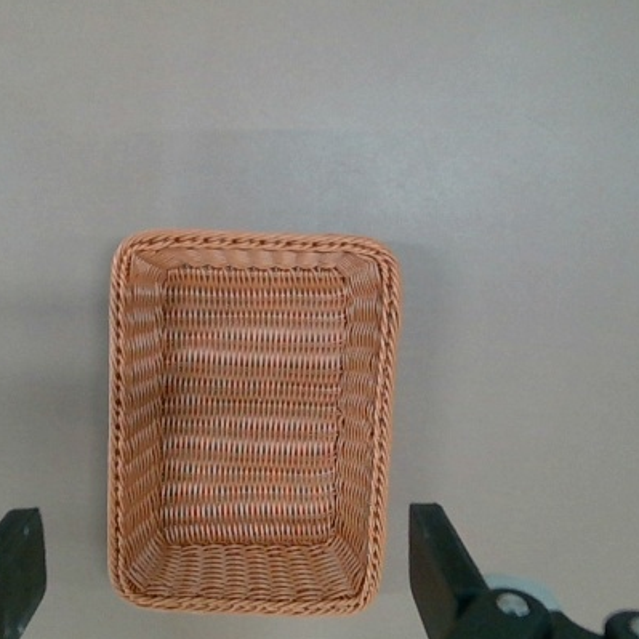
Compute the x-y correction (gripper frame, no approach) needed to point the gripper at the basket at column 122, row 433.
It's 0.113 m to the left and 0.109 m down.

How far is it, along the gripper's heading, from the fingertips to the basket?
About 0.370 m, forward only.

